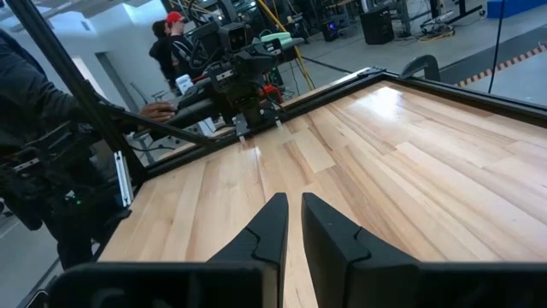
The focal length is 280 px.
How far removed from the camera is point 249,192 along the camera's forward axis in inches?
20.38

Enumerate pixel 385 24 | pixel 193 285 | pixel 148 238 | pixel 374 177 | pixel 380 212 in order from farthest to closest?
pixel 385 24
pixel 148 238
pixel 374 177
pixel 380 212
pixel 193 285

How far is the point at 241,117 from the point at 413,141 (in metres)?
0.523

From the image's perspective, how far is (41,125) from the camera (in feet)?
2.419

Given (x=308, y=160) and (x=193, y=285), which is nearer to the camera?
(x=193, y=285)

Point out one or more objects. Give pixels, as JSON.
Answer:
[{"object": "person", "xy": [34, 102]}]

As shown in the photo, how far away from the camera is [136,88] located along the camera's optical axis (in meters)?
4.768

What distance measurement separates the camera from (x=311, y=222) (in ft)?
0.302

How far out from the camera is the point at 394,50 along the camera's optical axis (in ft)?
13.214

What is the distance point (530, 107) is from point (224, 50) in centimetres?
55.0

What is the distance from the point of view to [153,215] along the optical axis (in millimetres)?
589

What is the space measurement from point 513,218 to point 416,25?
5279 mm

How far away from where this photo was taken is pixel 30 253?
266.3cm

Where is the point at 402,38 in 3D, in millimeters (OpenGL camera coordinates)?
(2157, 1940, -4535)

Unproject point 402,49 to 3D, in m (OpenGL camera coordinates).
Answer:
(1.859, 1.514, -3.912)

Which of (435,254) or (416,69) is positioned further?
(416,69)

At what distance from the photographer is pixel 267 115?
2.588 feet

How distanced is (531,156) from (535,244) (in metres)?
0.139
